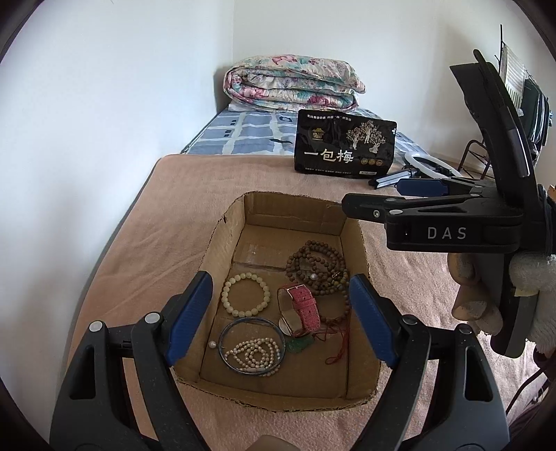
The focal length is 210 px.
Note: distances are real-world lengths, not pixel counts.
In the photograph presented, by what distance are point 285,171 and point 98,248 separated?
16.88 inches

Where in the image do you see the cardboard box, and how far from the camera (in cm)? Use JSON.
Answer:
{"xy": [222, 243], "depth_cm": 26.3}

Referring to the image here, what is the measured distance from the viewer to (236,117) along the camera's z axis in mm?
937

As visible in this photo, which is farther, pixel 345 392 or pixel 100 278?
pixel 100 278

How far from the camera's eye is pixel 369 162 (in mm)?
456

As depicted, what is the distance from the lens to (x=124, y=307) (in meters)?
0.21

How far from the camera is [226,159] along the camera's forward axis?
513 millimetres

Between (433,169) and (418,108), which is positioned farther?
(418,108)

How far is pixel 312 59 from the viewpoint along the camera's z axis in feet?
2.83

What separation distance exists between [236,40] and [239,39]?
24mm

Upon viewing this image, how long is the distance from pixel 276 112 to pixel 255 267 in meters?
0.94

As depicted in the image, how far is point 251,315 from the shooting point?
8.86 inches

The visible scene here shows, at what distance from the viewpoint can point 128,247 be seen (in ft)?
0.94

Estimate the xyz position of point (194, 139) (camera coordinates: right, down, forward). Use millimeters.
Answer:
(-308, -290, 708)

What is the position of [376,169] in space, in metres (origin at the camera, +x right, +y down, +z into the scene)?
(0.238, -0.118, 0.473)

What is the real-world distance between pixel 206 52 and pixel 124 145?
0.67 metres

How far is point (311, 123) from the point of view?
42.3 centimetres

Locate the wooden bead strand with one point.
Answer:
[316, 265]

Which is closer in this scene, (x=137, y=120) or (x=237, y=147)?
(x=137, y=120)
